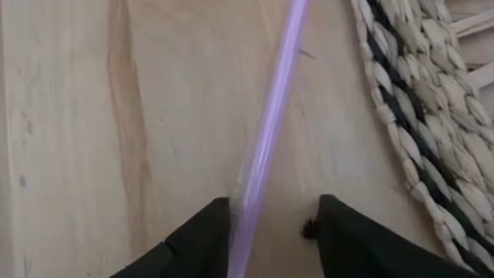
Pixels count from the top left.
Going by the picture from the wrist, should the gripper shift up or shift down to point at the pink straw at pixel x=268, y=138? For pointing at the pink straw at pixel x=268, y=138, the required shift in the wrist image is up.
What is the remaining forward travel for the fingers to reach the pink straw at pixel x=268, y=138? In the pointing direction, the distance still to close between the jaws and the pink straw at pixel x=268, y=138 is 1.4cm.
